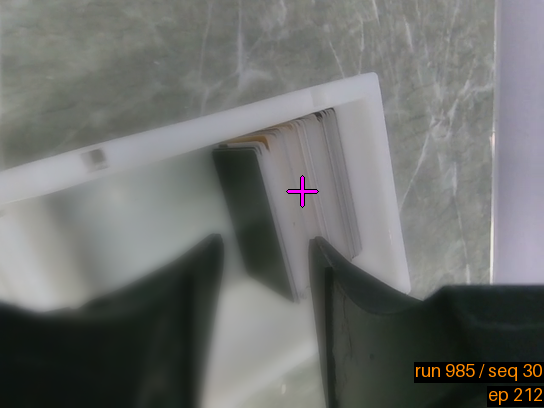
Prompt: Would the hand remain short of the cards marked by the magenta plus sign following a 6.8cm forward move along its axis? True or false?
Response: false

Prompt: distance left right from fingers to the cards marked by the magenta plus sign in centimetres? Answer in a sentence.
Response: The TCP must translate sideways to align with the cards marked by the magenta plus sign, by 1.6cm to the right.

